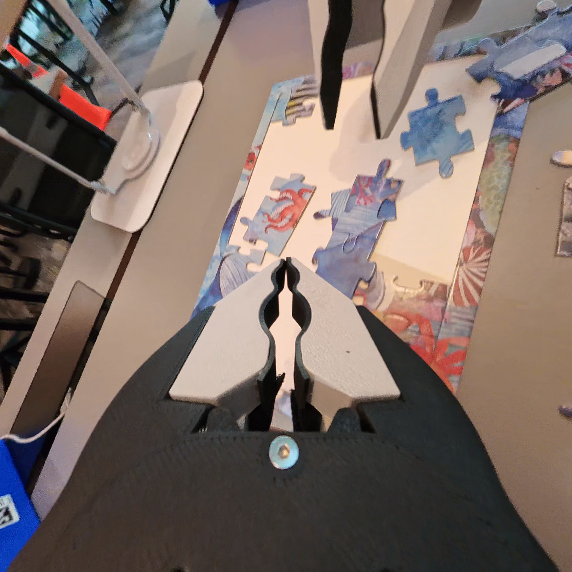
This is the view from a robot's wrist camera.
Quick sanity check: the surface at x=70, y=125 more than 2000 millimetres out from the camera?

Nope.

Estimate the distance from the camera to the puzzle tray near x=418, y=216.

164 millimetres.

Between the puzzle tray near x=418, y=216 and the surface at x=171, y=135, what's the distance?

334 millimetres.

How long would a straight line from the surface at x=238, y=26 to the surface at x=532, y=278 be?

439 millimetres.

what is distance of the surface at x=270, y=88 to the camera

263 millimetres.

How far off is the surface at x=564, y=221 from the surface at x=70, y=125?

1483 millimetres.

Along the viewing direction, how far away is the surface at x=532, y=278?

130 millimetres.

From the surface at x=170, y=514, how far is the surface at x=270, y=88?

339 millimetres.

